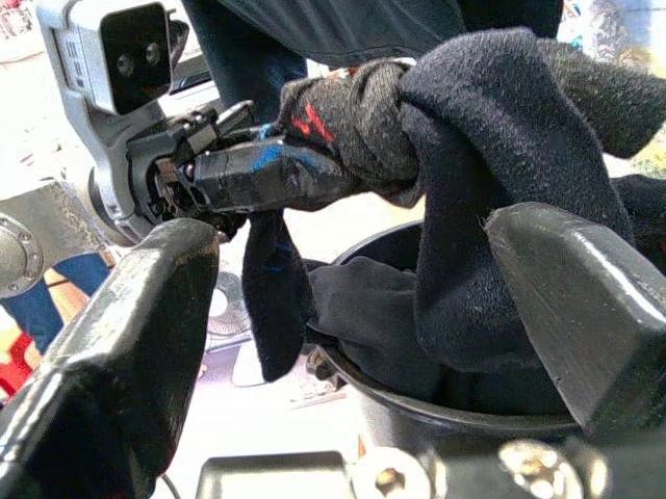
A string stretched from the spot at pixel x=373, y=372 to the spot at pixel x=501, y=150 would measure one hundred eighty-seven millimetres.
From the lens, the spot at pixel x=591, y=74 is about one hundred nineteen millimetres away.
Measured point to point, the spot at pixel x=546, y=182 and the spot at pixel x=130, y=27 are one hundred fifty-three millimetres apart.
